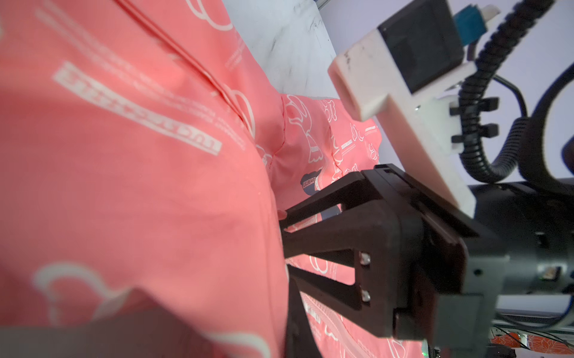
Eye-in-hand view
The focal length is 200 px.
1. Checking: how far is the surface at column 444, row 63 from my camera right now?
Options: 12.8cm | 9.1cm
9.1cm
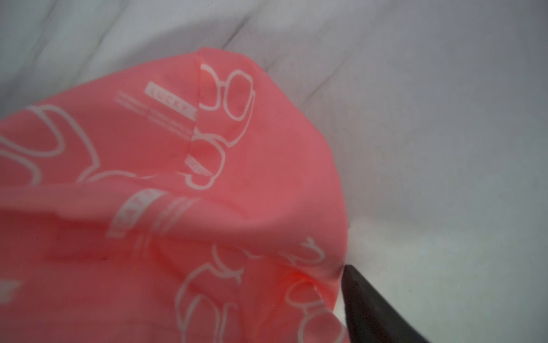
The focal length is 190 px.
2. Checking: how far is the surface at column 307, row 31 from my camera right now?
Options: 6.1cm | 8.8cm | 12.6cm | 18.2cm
12.6cm
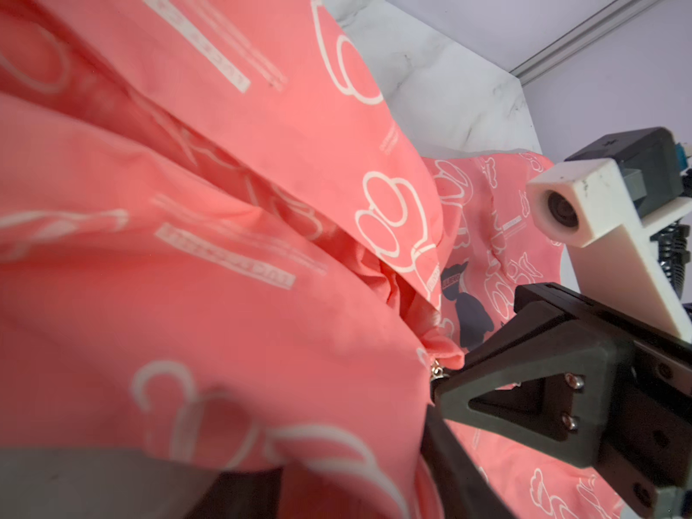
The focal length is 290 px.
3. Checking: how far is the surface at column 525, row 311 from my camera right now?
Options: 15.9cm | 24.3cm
15.9cm
